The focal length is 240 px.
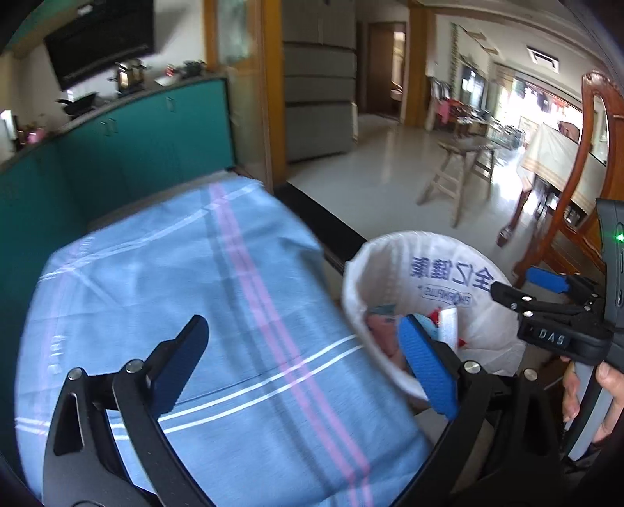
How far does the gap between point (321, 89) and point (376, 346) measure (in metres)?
1.869

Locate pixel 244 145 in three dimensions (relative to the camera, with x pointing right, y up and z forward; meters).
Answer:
(-0.384, 0.700, 1.459)

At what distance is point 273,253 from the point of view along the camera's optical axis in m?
0.317

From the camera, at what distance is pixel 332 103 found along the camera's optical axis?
5.442 ft

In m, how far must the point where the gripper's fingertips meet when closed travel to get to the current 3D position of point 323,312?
0.121

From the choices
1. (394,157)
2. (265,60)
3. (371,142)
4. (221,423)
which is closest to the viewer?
(221,423)

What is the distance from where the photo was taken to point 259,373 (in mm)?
198

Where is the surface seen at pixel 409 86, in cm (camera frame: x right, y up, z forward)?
(182.6, 278.3, 306.5)

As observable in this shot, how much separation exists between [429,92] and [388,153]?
2322 mm

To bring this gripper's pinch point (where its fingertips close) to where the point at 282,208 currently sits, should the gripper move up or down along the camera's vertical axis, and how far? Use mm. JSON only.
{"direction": "up", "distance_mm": 98}

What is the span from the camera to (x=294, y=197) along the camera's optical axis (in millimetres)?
1420

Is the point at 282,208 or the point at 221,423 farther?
the point at 282,208

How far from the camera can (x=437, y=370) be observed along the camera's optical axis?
7.2 cm

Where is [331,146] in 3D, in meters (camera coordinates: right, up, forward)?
(0.255, 0.897, 1.917)

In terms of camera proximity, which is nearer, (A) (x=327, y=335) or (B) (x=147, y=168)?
(A) (x=327, y=335)

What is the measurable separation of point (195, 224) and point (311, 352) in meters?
0.270

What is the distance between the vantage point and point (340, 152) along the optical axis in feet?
6.635

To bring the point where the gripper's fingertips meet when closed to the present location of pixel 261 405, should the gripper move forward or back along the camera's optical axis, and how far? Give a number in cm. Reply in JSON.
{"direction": "forward", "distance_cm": 4.4}

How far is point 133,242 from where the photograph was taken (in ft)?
1.135

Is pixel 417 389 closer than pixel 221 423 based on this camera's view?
No

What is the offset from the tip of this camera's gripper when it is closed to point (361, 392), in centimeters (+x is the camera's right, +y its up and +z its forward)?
(5.3, -9.1, 5.1)

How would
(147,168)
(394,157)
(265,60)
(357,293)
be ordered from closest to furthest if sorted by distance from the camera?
1. (357,293)
2. (265,60)
3. (147,168)
4. (394,157)

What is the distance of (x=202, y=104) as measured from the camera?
1.319 meters

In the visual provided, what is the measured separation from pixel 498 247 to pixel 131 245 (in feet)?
5.383

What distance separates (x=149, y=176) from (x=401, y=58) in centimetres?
500.9

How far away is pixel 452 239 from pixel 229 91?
1.652m

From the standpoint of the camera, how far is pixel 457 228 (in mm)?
1200
